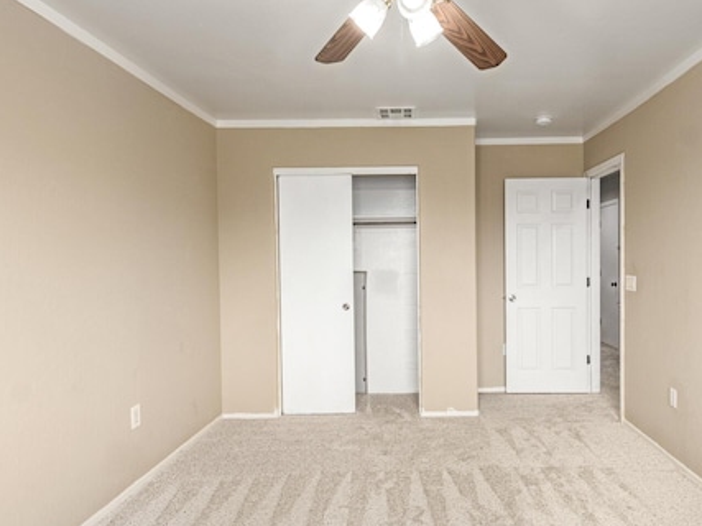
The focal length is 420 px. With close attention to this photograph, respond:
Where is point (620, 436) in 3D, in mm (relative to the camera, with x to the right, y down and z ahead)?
(1838, 1180, 2597)

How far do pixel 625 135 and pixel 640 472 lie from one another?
2.25 m

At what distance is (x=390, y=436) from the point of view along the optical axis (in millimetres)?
2907

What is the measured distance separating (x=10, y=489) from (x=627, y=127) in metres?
3.87

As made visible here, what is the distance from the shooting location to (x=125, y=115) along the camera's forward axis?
2.46m

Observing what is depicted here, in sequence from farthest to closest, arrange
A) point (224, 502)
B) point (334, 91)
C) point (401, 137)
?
point (401, 137)
point (334, 91)
point (224, 502)

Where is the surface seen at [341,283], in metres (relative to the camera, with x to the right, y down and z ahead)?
(-0.05, 0.16, 3.38)

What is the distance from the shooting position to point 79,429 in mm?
2124

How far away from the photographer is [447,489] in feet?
7.22

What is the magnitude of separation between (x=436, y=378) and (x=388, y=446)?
674mm

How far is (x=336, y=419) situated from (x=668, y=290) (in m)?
2.48

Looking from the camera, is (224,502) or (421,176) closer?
(224,502)

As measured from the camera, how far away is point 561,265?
3510 millimetres

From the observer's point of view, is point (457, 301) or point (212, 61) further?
point (457, 301)

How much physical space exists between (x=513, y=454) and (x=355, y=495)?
1022mm

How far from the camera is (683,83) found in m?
2.08

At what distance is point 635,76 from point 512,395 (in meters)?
2.65

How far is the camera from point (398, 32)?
1.99 metres

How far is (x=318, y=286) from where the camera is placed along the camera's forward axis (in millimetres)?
3419

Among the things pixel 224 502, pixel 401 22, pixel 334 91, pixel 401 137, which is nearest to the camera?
pixel 401 22

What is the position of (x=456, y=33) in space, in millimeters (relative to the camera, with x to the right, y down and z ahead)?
(387, -823, 1450)

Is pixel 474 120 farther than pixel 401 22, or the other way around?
pixel 474 120

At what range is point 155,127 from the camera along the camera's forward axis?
8.90 ft
